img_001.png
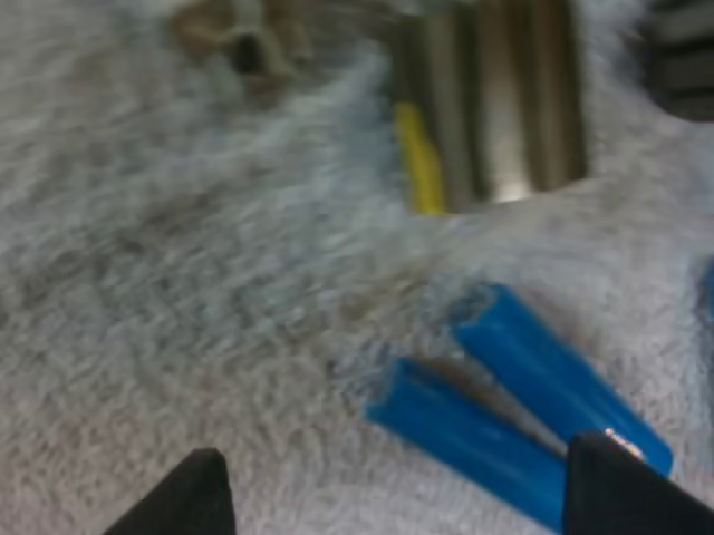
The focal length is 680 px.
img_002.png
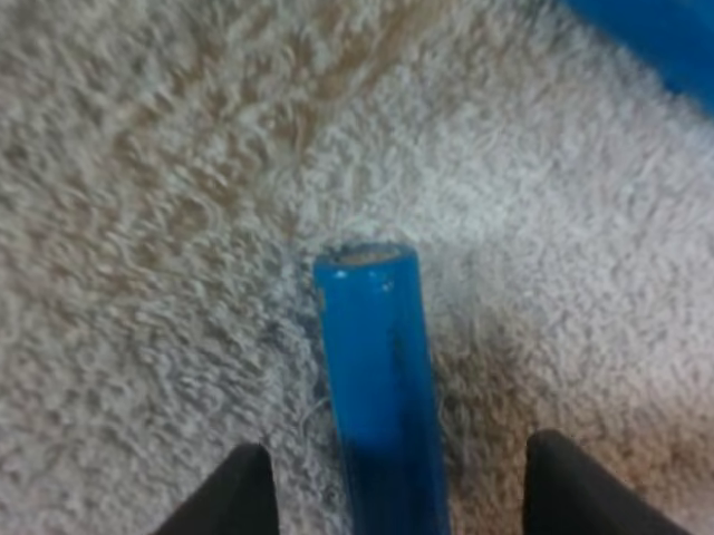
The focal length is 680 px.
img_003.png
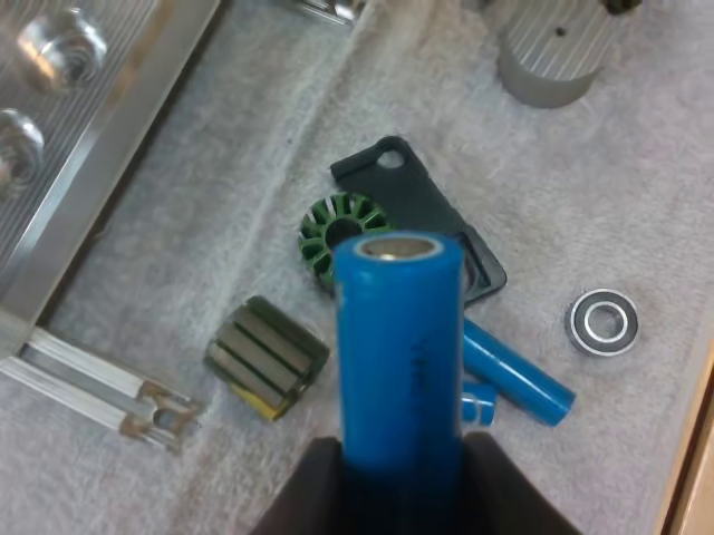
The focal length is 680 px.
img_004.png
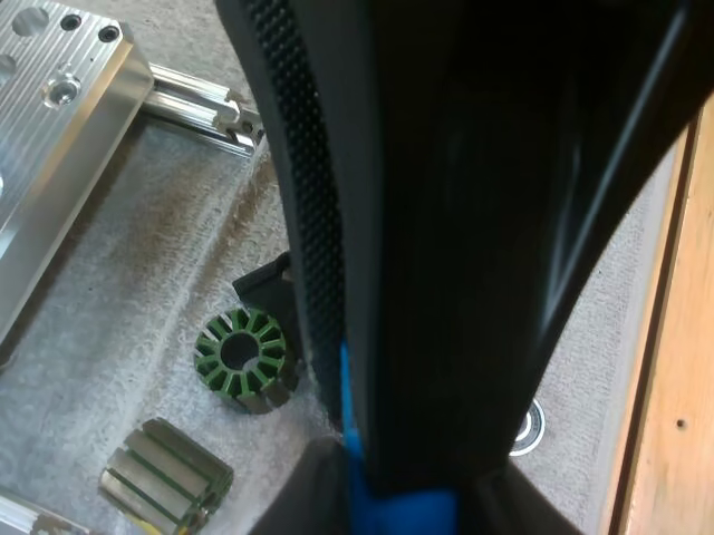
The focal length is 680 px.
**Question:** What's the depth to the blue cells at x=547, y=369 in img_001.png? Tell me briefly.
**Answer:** 17.0cm, roughly.

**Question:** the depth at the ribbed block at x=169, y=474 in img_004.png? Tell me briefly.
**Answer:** Approximately 27.8cm.

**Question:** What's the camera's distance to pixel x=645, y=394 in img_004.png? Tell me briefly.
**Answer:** Somewhere near 31.8cm.

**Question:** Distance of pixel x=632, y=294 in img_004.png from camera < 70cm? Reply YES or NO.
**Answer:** YES

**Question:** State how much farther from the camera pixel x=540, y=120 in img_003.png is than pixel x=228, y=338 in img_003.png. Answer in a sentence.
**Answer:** Pixel x=540, y=120 in img_003.png sits 5.3cm further back.

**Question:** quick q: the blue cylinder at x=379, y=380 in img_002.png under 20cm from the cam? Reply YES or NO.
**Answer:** YES

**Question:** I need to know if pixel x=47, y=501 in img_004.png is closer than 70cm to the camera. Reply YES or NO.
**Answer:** YES

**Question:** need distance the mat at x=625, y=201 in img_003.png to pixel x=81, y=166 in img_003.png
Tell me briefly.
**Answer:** 24.8cm or so.

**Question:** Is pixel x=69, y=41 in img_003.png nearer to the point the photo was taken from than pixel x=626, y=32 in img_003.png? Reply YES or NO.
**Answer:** YES

